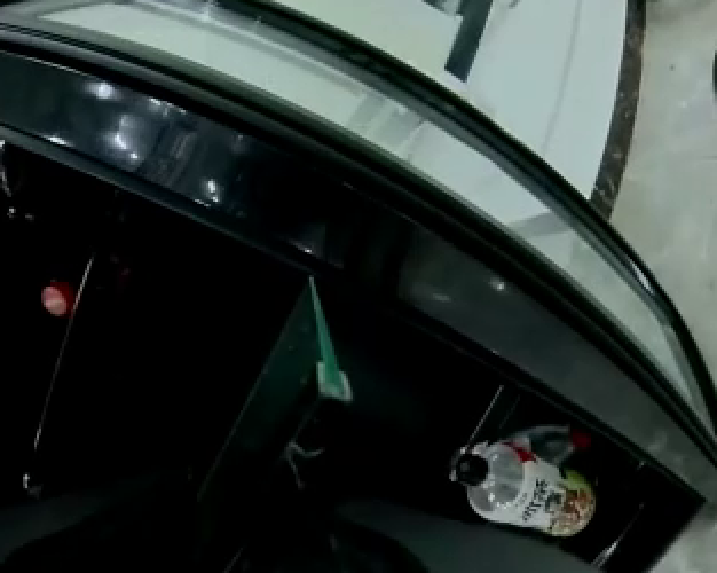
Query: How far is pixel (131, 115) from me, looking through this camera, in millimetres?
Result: 98 mm
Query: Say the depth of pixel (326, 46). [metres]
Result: 0.374 m
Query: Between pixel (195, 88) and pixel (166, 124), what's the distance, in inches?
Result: 0.7 in
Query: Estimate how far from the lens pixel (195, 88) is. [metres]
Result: 0.099 m
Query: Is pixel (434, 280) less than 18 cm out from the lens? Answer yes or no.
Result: yes
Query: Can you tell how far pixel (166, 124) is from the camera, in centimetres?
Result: 10.2 cm
